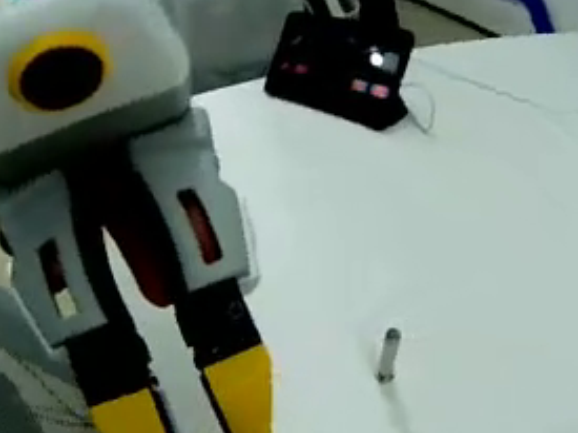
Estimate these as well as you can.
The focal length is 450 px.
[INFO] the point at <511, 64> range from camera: 0.733 m
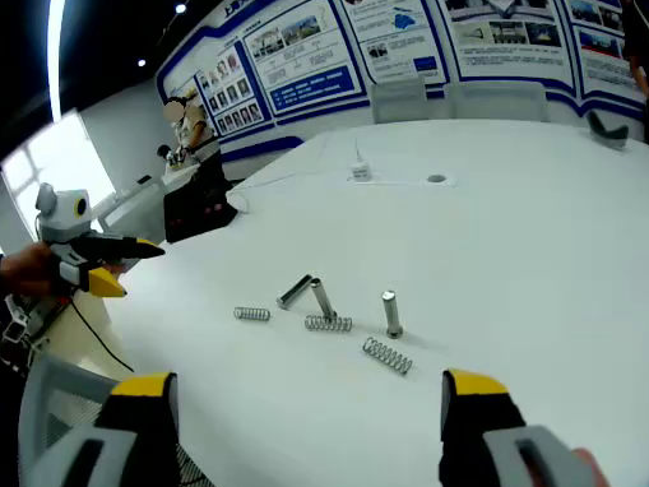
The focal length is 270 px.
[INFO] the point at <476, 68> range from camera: 1.422 m
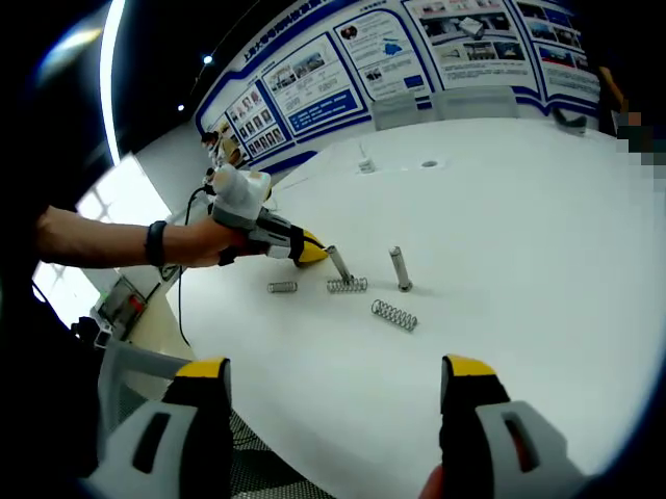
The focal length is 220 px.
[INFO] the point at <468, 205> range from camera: 0.298 m
